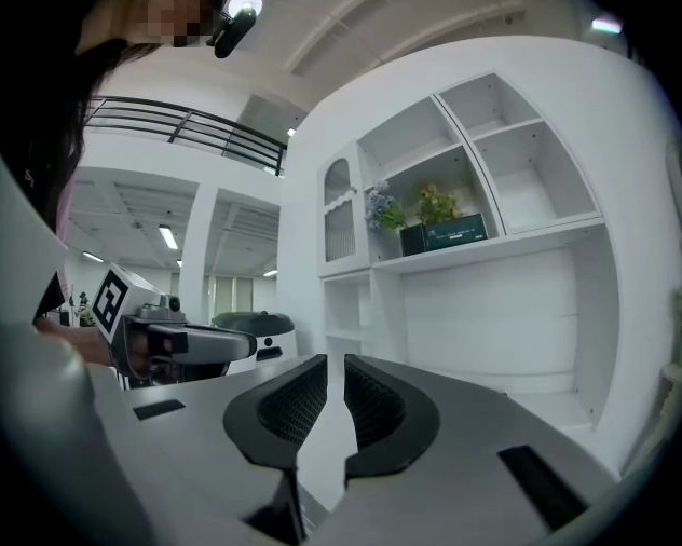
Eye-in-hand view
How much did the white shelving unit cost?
Can't tell from the photo
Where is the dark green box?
On the white shelf
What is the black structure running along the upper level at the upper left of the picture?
It is a black railing with horizontal bars.
Which sits further from the lens, the point at <385, 314> or the point at <307, 303>? Use a full sentence.
Of the point at <307, 303> and the point at <385, 314>, the one with the larger depth is the point at <307, 303>.
